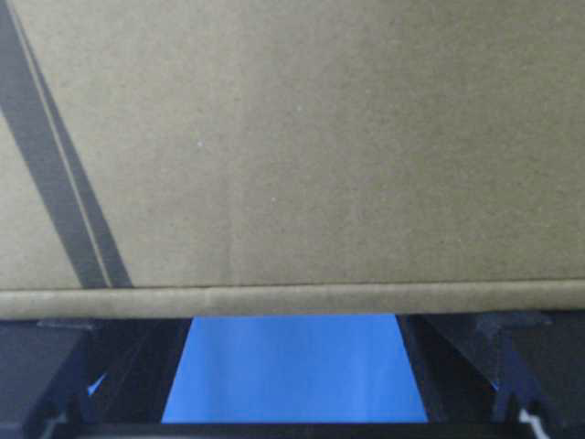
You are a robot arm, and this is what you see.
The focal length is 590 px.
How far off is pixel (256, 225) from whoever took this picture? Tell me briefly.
About 91 millimetres from the camera.
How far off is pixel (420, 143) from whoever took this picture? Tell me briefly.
About 86 millimetres from the camera.
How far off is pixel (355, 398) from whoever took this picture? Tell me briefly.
About 386 millimetres from the camera.
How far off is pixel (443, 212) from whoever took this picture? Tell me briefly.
About 91 millimetres from the camera.
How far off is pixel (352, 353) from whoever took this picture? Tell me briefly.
About 381 millimetres from the camera.
